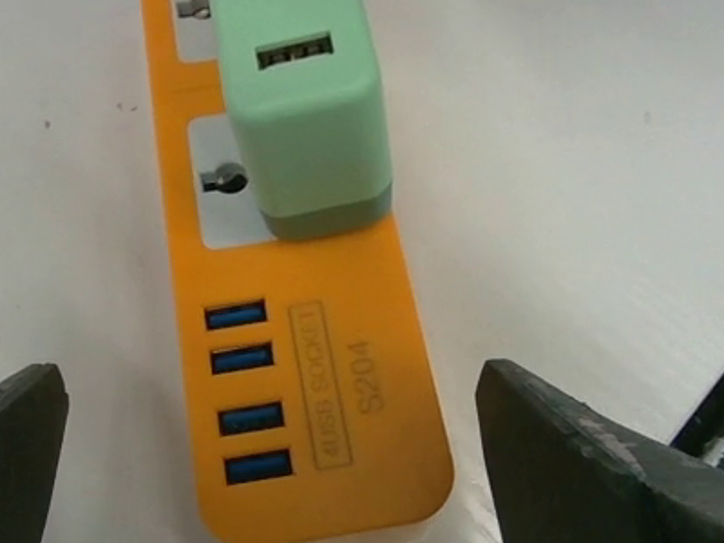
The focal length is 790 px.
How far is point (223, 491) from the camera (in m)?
0.145
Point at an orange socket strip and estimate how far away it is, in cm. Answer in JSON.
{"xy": [319, 447], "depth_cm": 14.7}
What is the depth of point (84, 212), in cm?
20.5
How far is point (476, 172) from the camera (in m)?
0.204
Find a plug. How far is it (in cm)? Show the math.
Location: (288, 9)
Endpoints: (225, 100), (377, 65)
Size in the image = √((377 − 225)² + (100 − 65)²) = 156 px
Actual size ≈ 2.5 cm
Depth = focal length × actual size / size in the image = 790 × 2.5 / 156 = 12.7 cm
